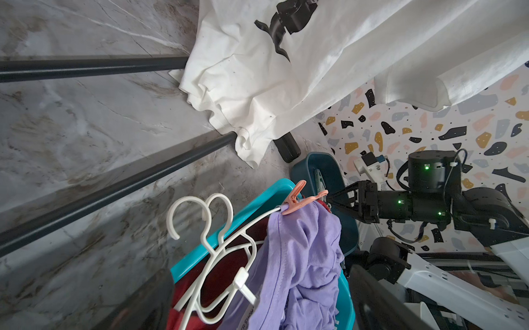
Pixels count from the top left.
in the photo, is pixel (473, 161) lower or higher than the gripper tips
higher
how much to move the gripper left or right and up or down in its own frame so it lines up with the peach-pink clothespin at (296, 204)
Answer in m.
right by 0.051, down by 0.072
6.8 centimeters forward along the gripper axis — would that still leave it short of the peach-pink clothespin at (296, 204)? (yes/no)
yes
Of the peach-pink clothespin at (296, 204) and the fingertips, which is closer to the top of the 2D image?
the peach-pink clothespin at (296, 204)
